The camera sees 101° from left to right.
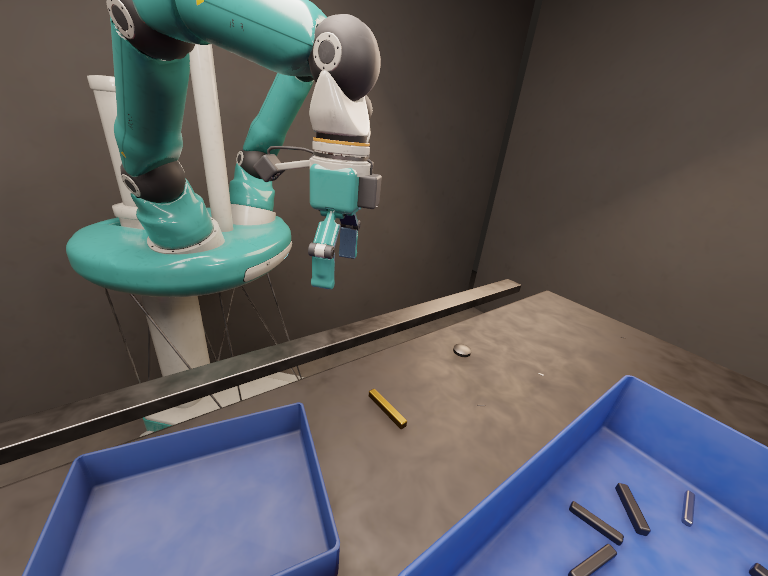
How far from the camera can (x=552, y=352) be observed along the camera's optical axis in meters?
0.749

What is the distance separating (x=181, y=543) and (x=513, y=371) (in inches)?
23.81

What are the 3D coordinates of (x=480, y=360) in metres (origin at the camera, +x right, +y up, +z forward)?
(0.213, -0.160, 0.695)

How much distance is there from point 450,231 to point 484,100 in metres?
0.828

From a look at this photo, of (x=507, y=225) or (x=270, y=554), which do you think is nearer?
(x=270, y=554)

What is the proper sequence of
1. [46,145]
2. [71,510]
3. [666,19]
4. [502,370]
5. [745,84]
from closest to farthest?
[71,510]
[502,370]
[46,145]
[745,84]
[666,19]

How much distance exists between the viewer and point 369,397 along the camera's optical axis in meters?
0.567

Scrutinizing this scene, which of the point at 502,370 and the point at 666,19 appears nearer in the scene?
the point at 502,370

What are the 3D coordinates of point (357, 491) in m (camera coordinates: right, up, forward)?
(-0.035, -0.270, 0.416)

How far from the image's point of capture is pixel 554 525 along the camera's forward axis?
1.301 ft

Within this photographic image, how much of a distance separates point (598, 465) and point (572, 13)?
2.155 meters

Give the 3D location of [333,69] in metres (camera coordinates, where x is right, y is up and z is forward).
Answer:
(-0.047, 0.205, 0.295)

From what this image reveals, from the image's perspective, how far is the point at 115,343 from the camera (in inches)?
51.78

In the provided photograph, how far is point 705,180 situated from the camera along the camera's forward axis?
135.7cm

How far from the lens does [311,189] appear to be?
0.346m

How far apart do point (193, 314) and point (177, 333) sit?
81mm

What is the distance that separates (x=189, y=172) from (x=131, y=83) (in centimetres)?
89.8

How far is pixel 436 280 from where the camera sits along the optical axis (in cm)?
238.8

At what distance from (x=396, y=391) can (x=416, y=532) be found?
0.759 feet

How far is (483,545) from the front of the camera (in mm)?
366

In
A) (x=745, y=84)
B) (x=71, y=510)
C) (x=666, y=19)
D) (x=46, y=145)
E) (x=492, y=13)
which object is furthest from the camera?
(x=492, y=13)

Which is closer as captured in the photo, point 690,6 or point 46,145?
point 46,145

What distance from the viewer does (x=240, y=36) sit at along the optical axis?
12.62 inches
